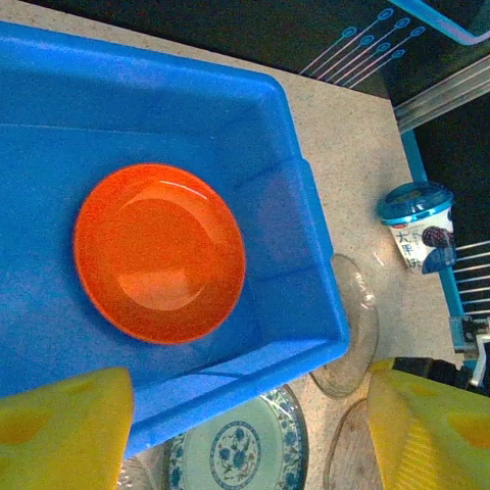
Q: If the blue plastic bin at pixel (32, 112) were slid sideways to the nearer side edge of the photo, which edge would it reach, left or right?
A: left
Q: Turning the image 90 degrees counterclockwise, in which half would the blue plastic bin at pixel (32, 112) land, bottom or top?
A: bottom
